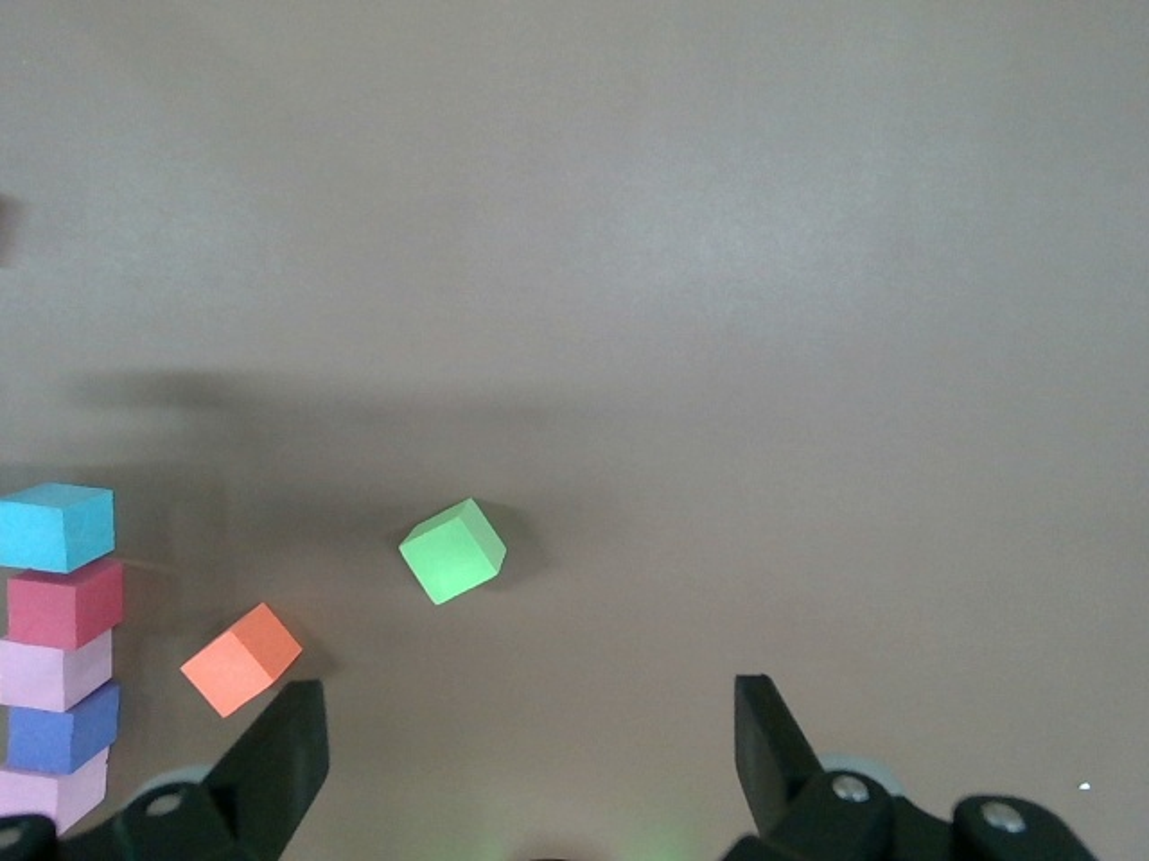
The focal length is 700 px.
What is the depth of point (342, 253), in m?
0.59
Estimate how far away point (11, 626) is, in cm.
60.0
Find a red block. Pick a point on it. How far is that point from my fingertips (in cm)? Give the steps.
Where the fingertips would meet: pixel (533, 686), depth ≈ 16.4 cm
Red block: pixel (65, 603), depth ≈ 59.6 cm
Ahead = object depth - fingertip depth = 59.6 - 16.4 = 43.2 cm
Right of the fingertips ≈ -43.4 cm
Down from the fingertips ≈ 8.8 cm
Distance = √(ahead² + right² + down²) = √(43.2² + (-43.4)² + 8.8²) = 61.9 cm
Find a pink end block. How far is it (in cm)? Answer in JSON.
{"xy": [51, 790], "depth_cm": 62.6}
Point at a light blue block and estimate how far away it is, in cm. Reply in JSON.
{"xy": [54, 524], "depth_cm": 58.3}
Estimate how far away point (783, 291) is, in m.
0.58
